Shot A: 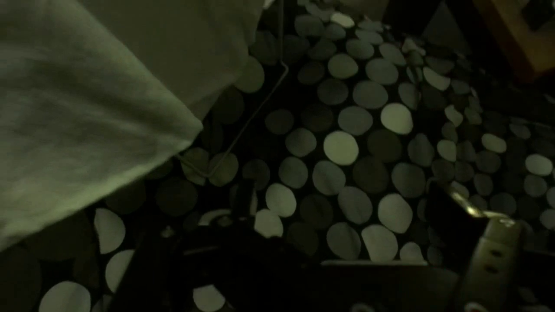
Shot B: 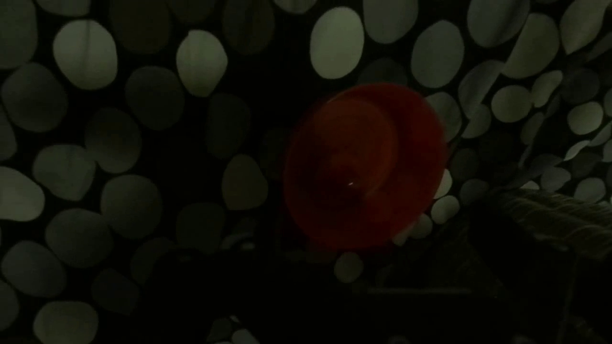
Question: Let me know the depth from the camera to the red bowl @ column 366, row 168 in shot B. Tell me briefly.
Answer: Roughly 28.2cm from the viewpoint.

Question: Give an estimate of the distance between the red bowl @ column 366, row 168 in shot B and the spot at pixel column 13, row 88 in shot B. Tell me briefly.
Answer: Best guess: 24.3cm.

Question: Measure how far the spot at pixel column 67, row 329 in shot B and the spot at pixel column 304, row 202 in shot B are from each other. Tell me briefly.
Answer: ~21.8cm

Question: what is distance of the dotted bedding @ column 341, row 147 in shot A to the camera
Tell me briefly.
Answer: The depth is 41.5cm.

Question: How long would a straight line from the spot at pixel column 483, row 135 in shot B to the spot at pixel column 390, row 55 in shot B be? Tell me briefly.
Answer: Roughly 10.8cm.

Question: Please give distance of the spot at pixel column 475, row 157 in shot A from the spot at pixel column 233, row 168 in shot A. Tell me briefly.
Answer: About 31.9cm, straight-line.

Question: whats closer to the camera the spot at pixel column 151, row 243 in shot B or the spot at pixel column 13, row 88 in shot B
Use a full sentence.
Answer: That would be the spot at pixel column 13, row 88 in shot B.

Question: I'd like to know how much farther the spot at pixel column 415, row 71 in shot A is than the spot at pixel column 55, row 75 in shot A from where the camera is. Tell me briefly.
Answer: Looks like 33.3cm.

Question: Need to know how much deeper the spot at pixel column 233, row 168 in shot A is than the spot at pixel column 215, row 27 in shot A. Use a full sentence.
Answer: The spot at pixel column 233, row 168 in shot A is 22.9cm farther back.

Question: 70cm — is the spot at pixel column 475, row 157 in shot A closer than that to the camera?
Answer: yep

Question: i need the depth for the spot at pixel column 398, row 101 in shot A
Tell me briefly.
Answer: Around 43.6cm.

